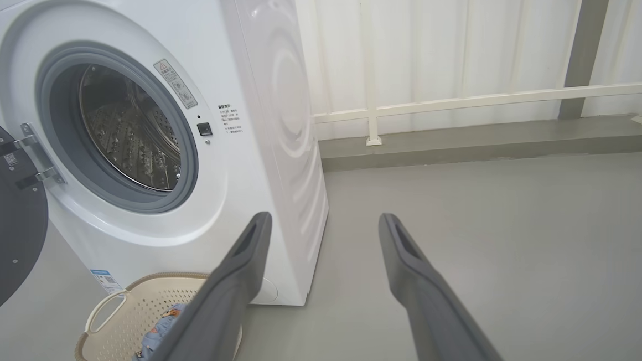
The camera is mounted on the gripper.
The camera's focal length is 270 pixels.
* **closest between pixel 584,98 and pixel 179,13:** pixel 179,13
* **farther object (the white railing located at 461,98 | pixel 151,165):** white railing located at 461,98
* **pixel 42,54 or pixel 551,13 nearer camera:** pixel 42,54
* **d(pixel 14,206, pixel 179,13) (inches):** 19.4
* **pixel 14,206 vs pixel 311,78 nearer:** pixel 14,206
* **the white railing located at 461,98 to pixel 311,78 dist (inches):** 24.9
